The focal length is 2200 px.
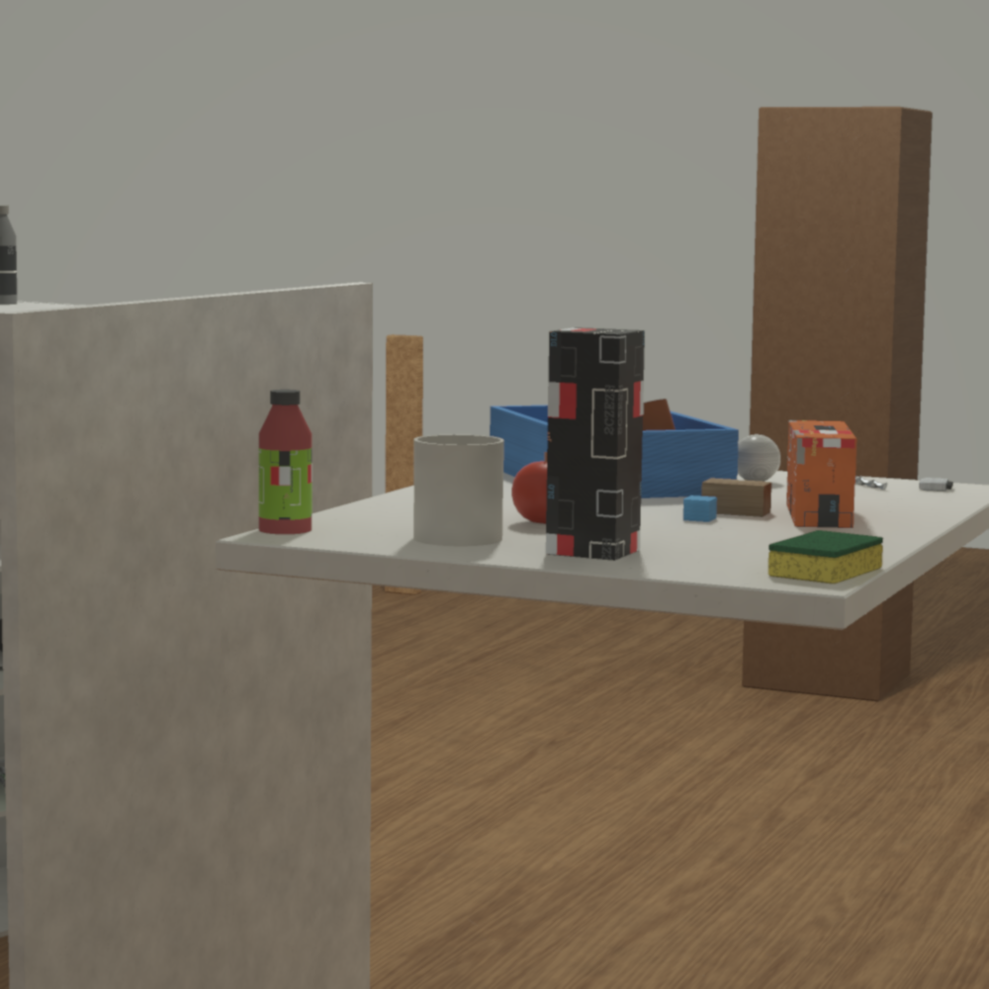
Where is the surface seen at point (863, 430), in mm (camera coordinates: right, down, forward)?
(800, -138, 4772)

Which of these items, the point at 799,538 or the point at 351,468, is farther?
the point at 351,468

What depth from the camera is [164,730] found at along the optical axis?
252.3 centimetres

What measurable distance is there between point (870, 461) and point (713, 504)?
8.287 feet

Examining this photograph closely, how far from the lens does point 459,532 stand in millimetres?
2135

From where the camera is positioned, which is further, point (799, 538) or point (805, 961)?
point (805, 961)

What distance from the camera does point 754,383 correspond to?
4.86 meters

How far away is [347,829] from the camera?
296.7 centimetres

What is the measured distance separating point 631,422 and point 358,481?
0.90 meters

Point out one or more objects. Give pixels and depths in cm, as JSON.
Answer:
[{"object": "ball", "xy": [758, 458], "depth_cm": 258.0}]

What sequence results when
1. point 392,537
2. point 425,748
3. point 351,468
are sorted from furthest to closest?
point 425,748, point 351,468, point 392,537

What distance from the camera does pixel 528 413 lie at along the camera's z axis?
2.73 m

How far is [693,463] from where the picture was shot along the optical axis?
8.152 ft

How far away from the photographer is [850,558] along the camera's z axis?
197.9 cm

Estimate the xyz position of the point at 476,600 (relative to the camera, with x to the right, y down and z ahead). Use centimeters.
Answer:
(-4.9, 28.6, 593.3)

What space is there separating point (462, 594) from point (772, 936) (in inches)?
108.61

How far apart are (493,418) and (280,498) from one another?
0.57 m

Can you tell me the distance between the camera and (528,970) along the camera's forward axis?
317.3 centimetres
